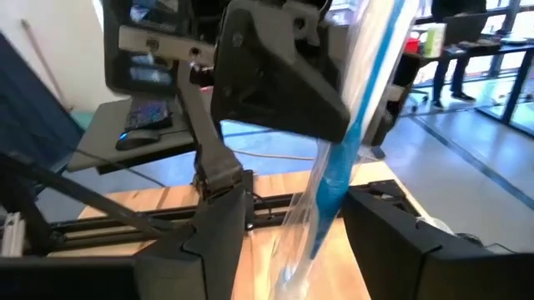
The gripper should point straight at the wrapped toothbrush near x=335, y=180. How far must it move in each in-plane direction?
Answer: Right by 1.2 cm / up by 1.2 cm.
